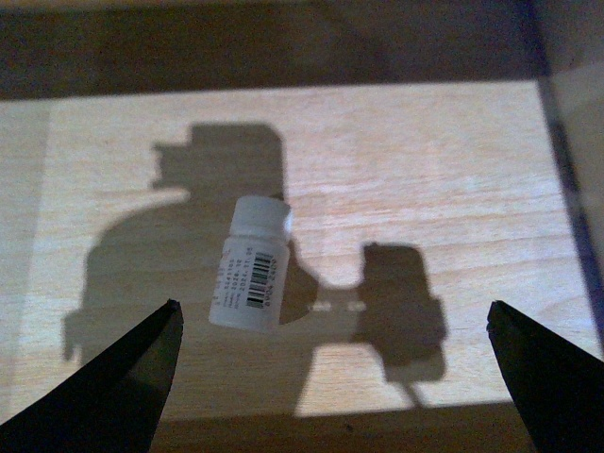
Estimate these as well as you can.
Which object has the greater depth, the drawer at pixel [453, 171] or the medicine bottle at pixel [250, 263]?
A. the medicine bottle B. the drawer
B. the drawer
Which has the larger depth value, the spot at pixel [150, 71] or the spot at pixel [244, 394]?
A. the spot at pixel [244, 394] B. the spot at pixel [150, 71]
B. the spot at pixel [150, 71]
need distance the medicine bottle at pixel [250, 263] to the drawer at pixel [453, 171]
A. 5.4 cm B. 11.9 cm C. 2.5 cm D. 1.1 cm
B. 11.9 cm
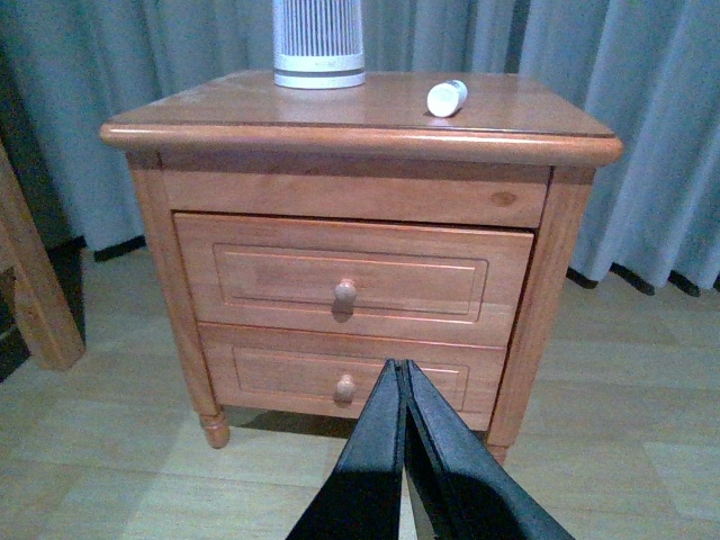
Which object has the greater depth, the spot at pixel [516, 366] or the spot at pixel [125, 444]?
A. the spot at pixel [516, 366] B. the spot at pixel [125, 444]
B. the spot at pixel [125, 444]
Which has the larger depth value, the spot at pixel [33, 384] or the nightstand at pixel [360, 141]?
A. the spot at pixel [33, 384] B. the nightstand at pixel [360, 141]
A. the spot at pixel [33, 384]
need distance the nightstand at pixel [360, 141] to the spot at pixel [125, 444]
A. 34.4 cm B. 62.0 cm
B. 62.0 cm
